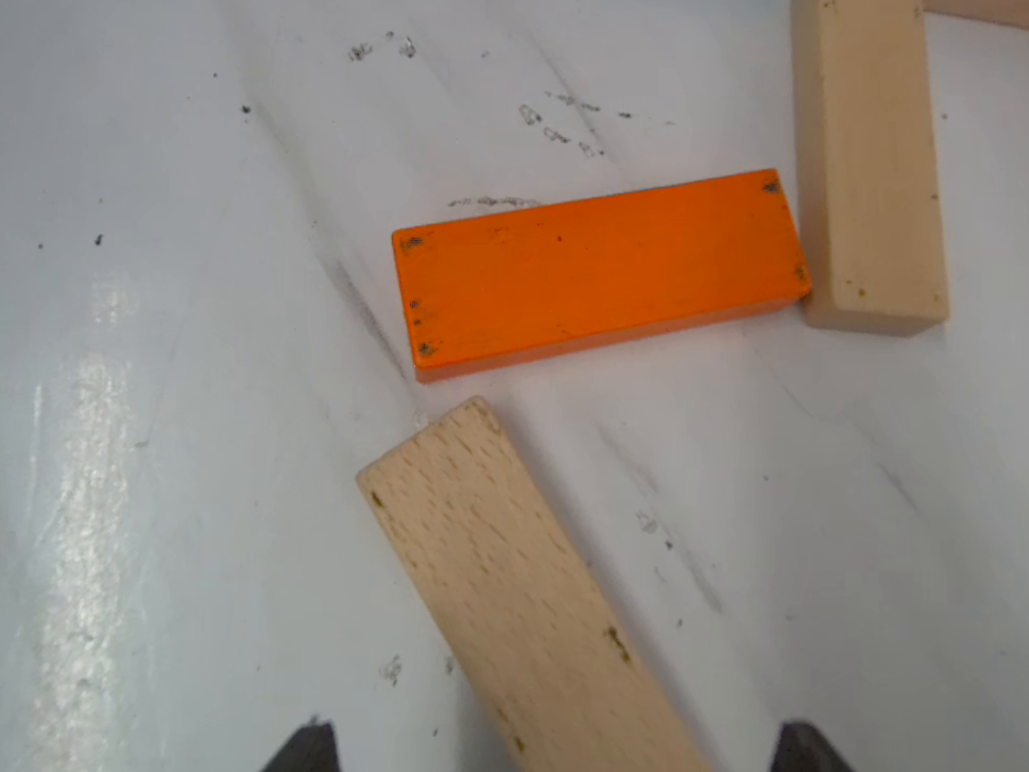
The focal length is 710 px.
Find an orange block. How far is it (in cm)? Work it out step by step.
Position in the image: (527, 284)
Endpoints: (405, 307), (794, 227)
Apparent span = √((794 - 405)² + (307 - 227)²) = 397 px
True span ≈ 8.8 cm
Distance from the camera = focal length × true span / apparent span = 710 × 8.8 / 397 = 15.7 cm
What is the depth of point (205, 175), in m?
0.158
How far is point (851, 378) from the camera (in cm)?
17.0
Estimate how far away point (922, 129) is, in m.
0.173
